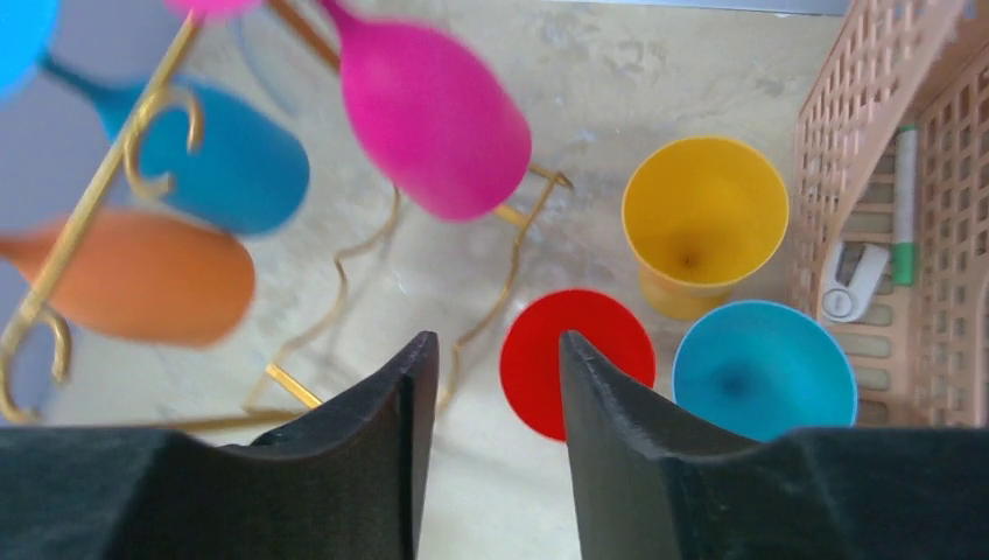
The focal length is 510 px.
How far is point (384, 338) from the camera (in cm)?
49.4
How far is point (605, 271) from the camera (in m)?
0.44
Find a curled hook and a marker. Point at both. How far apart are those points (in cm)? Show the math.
Curled hook: pixel (162, 104), depth ≈ 16.9 cm
Marker: pixel (904, 181), depth ≈ 37.2 cm
Difference in the image plane ≈ 41.4 cm
Depth difference = 37.2 − 16.9 = 20.3 cm
Distance = √(difference in the image plane² + depth difference²) = √(41.4² + 20.3²) = 46.1 cm
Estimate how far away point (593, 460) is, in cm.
8.9
